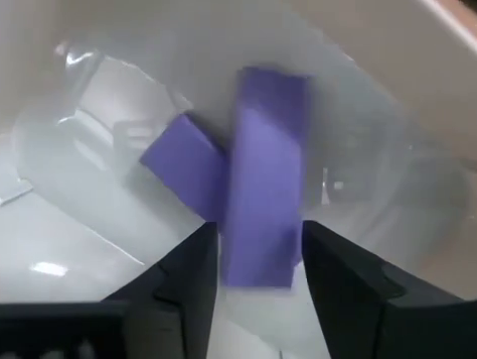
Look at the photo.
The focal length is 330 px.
hand move to the purple block located at 263,221: left by 0.0 centimetres, up by 0.3 centimetres, forward by 0.3 centimetres
